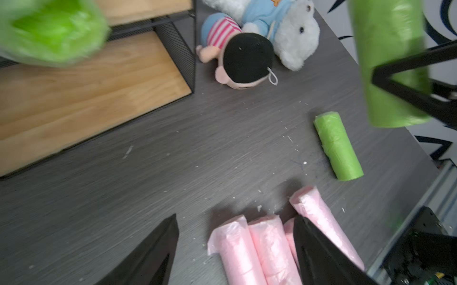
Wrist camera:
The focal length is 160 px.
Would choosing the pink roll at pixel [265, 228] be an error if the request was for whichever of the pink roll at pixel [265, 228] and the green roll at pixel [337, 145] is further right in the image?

Yes

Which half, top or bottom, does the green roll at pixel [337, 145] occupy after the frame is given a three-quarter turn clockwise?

Top

